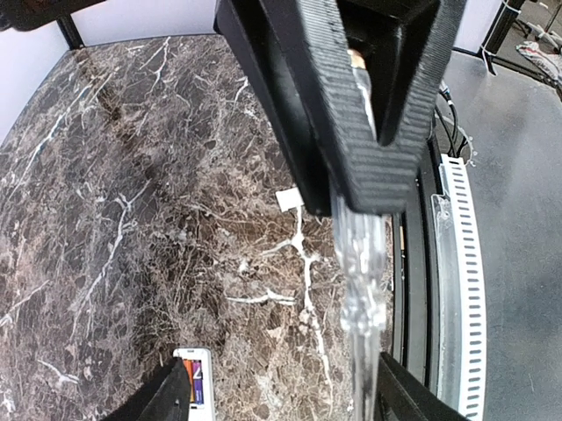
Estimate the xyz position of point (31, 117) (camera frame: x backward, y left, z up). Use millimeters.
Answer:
(-449, 489, 191)

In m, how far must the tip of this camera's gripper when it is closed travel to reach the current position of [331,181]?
0.066

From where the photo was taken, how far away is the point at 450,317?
289mm

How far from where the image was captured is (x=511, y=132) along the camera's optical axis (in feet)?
1.360

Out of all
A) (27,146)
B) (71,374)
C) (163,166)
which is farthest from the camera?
(27,146)

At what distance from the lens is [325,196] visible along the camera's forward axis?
0.075 metres

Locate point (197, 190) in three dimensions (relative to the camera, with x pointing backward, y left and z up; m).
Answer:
(-0.366, 0.095, 0.026)

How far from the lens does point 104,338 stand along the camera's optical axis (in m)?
0.283

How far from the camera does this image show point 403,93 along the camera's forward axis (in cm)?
6.6

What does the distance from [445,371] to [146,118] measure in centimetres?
52.8

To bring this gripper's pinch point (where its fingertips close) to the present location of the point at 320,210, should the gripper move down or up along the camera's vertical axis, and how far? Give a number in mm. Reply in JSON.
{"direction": "up", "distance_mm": 54}

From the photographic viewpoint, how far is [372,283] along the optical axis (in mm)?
68

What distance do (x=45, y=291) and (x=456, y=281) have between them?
514 mm

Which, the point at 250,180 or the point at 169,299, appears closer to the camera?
the point at 169,299

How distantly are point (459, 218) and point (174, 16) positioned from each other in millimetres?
663

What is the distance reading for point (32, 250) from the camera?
328 millimetres

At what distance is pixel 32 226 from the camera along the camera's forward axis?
34.4cm

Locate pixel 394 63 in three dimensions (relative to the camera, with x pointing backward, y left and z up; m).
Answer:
(-0.073, -0.034, 0.042)

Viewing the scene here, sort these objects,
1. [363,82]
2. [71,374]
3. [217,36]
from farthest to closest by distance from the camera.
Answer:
[217,36]
[71,374]
[363,82]

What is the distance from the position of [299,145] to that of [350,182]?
18 millimetres

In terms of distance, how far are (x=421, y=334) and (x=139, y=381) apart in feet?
1.015

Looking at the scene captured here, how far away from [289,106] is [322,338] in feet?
0.890

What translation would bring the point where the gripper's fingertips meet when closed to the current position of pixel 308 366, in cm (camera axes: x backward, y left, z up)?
(-18.3, -3.3, -10.2)

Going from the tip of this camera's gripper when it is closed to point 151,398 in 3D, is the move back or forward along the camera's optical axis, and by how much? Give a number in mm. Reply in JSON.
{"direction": "back", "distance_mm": 29}

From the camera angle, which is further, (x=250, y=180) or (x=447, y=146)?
(x=447, y=146)

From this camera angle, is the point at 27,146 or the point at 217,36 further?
the point at 217,36

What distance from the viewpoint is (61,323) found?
28.8 centimetres
